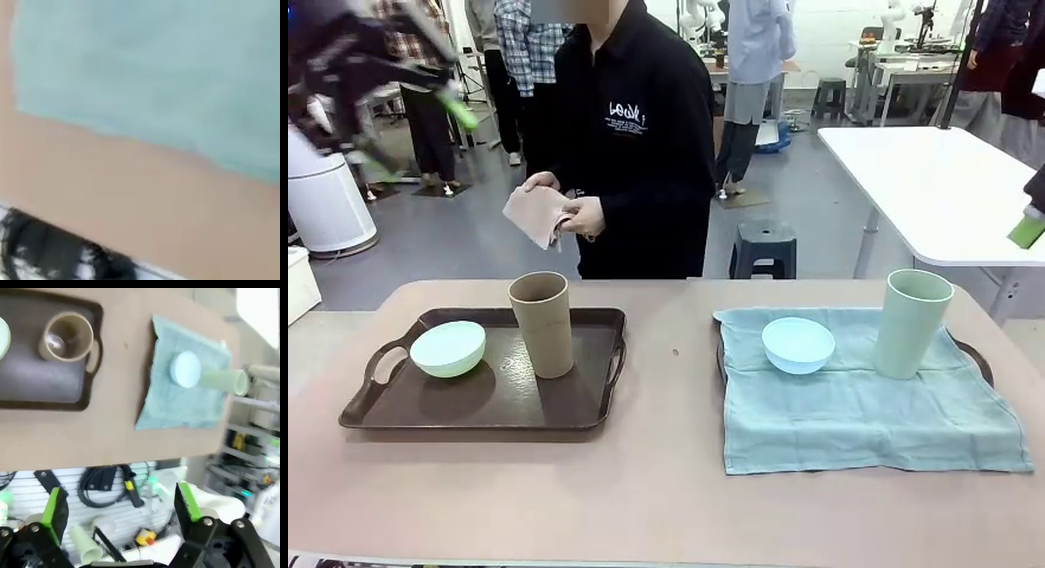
What's the distance from my viewpoint to the teal mat at column 238, row 77?
A: 25.8in
B: 16.8in
C: 39.6in
B

Looking at this photo, what's the depth of the point at column 157, row 221?
A: 19.5in
B: 8.9in
A

what is distance of the point at column 14, row 147 to the camera
A: 12.4in
B: 39.0in
C: 22.0in
D: 69.3in
C

Compute the depth of the point at column 252, row 181 in camera coordinates.
A: 8.2in
B: 17.6in
B

how far away is the point at column 136, row 230 from the camera in this shot
A: 90.9in
B: 42.6in
C: 194.1in
D: 20.0in
D

distance from camera to the point at column 59, row 58?
A: 9.5in
B: 19.2in
C: 4.7in
D: 38.7in
B

